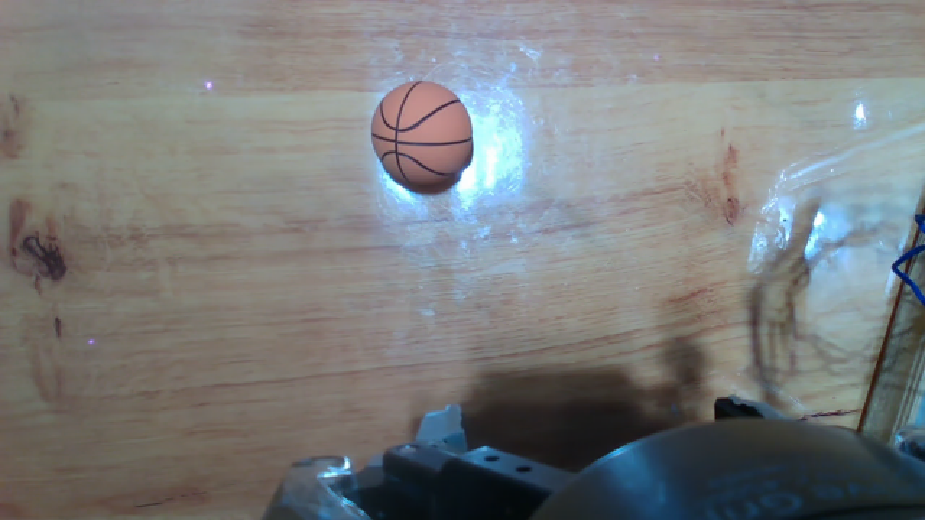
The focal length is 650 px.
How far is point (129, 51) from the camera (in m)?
0.422
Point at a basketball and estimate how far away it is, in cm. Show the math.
Pixel: (422, 123)
Endpoints: (422, 81), (422, 187)
Size in the image = 187 − 81 = 106 px
True size ≈ 6.0 cm
Distance = focal length × true size ÷ size in the image = 650 × 6.0 ÷ 106 = 36.8 cm
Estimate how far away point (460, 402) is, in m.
0.429
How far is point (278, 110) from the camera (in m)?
0.423
